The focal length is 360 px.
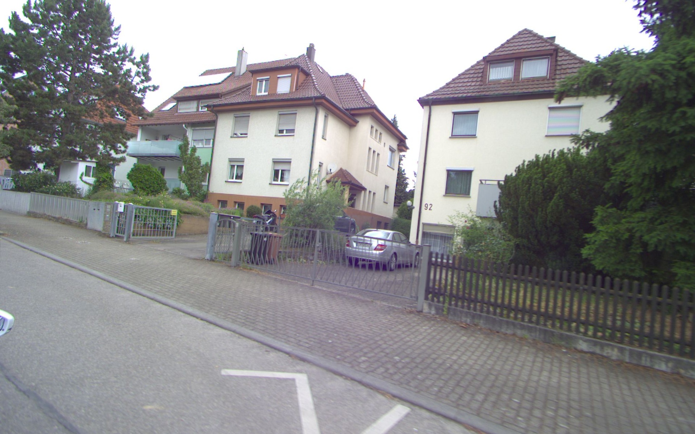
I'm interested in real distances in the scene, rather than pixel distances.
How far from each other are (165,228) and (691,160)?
1591cm

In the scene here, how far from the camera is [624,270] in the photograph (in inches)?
268

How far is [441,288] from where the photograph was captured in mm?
6777

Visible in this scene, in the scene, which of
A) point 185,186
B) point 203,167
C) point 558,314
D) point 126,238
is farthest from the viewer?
point 185,186

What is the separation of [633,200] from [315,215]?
27.9 feet

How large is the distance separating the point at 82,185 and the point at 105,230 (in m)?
7.92

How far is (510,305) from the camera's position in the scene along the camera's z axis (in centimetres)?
606

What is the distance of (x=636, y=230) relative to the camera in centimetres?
651

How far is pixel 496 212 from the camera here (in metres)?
12.9

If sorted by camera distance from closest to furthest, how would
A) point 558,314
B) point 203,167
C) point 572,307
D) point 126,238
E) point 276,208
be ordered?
1. point 558,314
2. point 572,307
3. point 126,238
4. point 276,208
5. point 203,167

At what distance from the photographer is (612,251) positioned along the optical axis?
6781mm

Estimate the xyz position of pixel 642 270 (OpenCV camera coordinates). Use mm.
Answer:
(5423, 774, 6598)

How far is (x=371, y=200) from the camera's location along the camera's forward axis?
82.0ft

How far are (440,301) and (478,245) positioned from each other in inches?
167

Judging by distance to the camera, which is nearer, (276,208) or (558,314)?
(558,314)

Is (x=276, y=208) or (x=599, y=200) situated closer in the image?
(x=599, y=200)

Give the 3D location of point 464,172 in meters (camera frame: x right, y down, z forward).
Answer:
(5.52, -2.51, 17.12)

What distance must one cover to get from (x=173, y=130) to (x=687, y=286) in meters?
33.5

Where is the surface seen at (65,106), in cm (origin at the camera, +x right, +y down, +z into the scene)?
(-1401, -570, 1765)

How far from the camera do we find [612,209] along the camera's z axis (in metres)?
8.29

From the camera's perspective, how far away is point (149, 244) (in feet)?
39.8

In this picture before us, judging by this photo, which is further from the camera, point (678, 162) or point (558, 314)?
point (558, 314)

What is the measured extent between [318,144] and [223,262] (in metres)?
12.6
